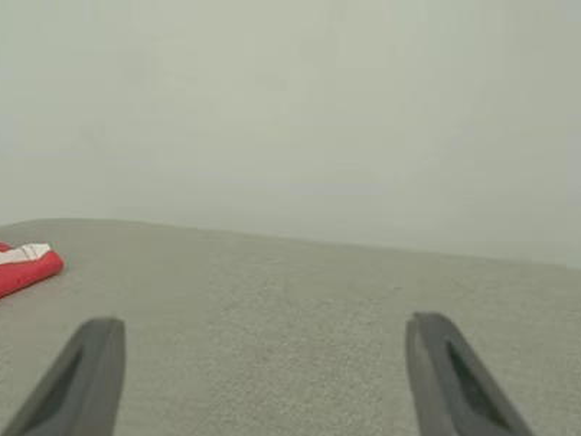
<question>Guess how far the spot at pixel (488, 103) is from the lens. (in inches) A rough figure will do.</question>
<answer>21</answer>
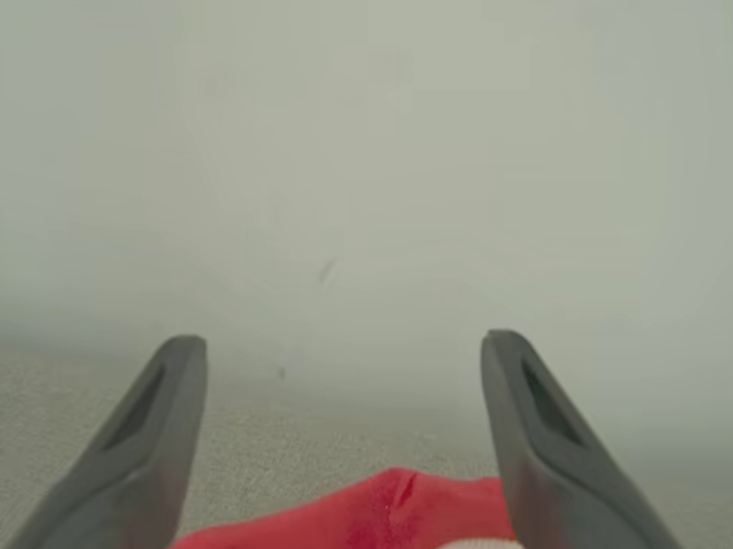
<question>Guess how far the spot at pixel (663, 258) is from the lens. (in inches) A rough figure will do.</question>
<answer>15</answer>
